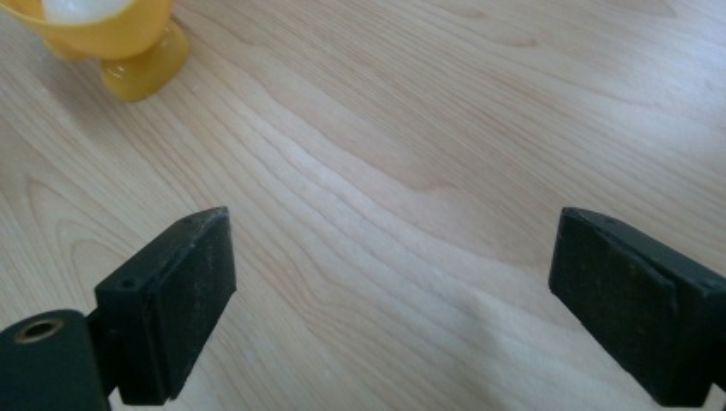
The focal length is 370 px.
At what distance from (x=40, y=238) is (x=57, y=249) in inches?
0.44

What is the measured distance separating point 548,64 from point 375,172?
0.104m

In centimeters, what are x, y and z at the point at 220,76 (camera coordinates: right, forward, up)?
(-7.6, 19.8, 6.9)

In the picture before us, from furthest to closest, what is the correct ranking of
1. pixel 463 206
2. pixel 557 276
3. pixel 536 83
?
1. pixel 536 83
2. pixel 463 206
3. pixel 557 276

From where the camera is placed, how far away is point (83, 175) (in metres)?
0.178

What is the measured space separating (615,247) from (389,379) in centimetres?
8.8

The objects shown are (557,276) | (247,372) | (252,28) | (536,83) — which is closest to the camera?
(557,276)

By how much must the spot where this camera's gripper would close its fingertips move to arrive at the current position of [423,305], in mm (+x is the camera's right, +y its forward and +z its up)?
(14, 29, -32)

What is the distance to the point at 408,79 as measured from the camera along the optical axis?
0.187 metres

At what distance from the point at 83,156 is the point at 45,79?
0.066 metres

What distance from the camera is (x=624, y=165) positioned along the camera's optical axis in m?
0.158

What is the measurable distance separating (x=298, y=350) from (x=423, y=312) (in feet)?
0.160

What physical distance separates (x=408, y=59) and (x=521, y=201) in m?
0.093

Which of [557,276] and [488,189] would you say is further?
[488,189]

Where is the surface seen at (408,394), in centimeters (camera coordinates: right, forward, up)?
(1.6, 12.9, -6.6)

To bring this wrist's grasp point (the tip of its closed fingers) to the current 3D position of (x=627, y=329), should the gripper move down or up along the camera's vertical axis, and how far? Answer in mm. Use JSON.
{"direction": "down", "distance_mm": 18}

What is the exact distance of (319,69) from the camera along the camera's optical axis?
0.194 metres

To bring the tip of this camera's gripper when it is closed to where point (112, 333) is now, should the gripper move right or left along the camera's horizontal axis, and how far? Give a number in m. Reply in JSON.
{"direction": "left", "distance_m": 0.050}

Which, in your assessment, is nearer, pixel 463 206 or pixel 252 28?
pixel 463 206

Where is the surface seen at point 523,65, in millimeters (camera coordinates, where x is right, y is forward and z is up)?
(80, 185, 69)

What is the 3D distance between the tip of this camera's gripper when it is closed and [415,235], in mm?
43

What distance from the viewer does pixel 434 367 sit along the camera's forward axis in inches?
5.20

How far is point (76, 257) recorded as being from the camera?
161mm

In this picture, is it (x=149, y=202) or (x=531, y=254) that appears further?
(x=149, y=202)

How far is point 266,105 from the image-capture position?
0.613 ft

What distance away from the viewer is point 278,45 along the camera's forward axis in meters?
0.204

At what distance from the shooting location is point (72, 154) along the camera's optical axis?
0.184 m
